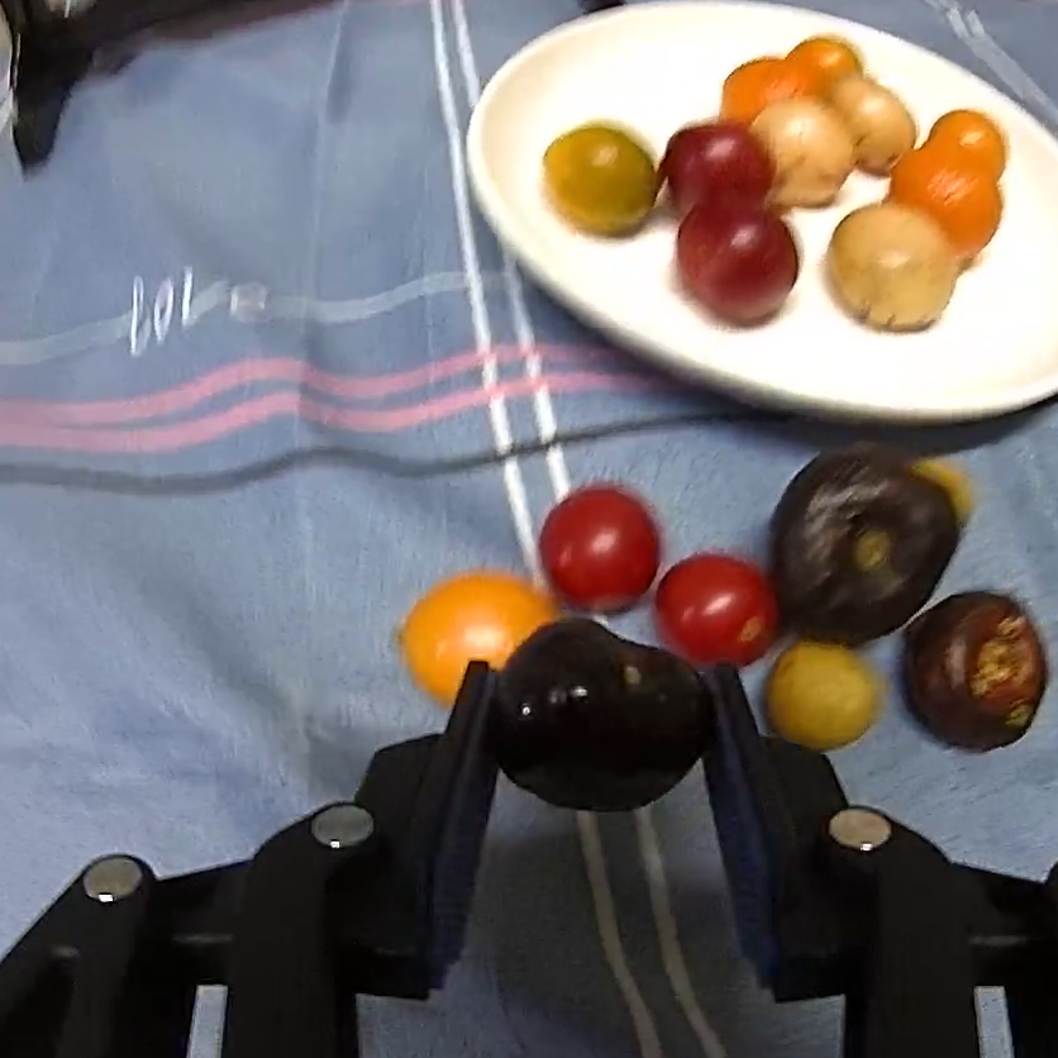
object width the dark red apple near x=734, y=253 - 40 millimetres
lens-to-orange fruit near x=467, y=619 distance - 171 millimetres
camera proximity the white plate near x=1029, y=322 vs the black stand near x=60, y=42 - the white plate
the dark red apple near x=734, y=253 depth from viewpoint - 222 millimetres
